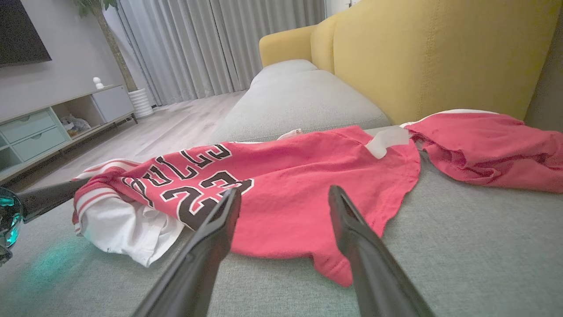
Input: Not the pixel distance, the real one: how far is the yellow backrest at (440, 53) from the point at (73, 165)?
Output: 251.0 cm
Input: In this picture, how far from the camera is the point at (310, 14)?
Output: 299.4 cm
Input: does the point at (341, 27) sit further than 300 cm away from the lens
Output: No
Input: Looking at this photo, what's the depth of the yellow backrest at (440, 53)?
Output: 45.3 cm
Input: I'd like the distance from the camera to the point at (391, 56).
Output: 59.0 cm
